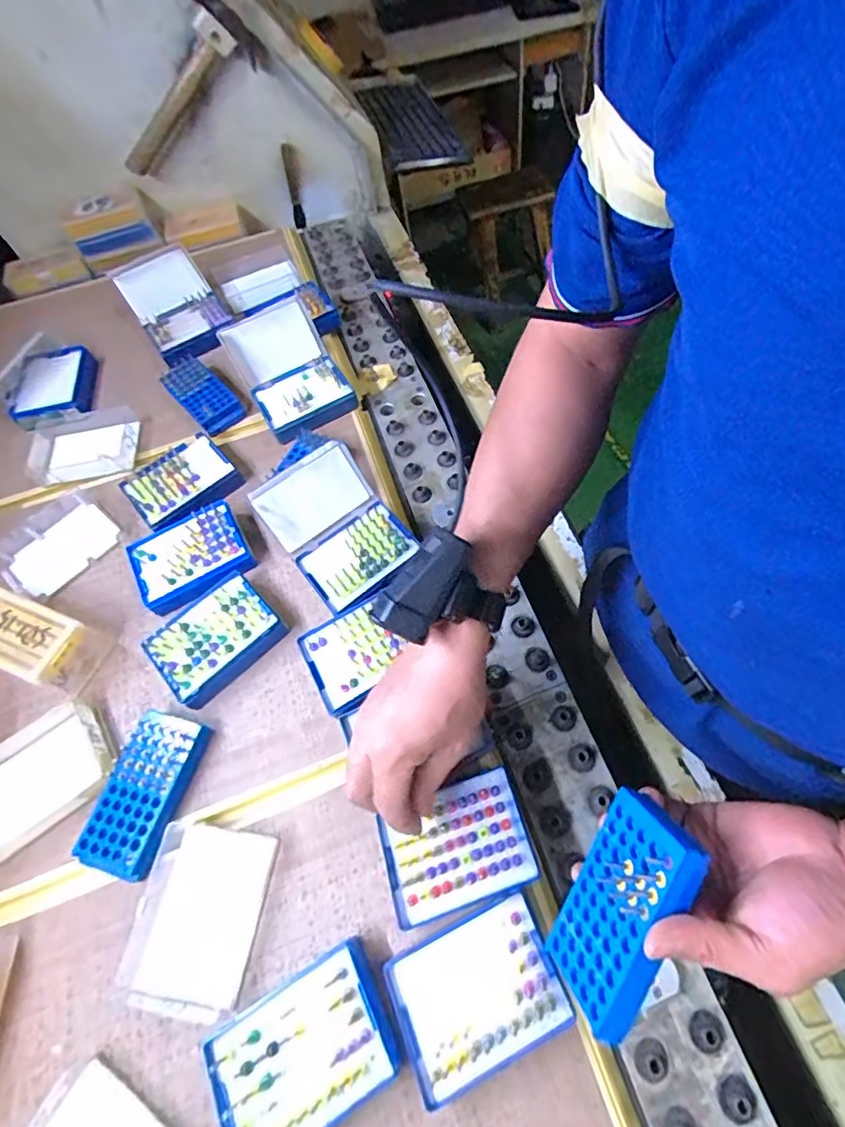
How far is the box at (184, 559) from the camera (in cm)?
53.4
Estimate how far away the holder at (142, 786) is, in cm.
43.3
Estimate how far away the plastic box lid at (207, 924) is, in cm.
39.8
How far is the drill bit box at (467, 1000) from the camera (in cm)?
36.1
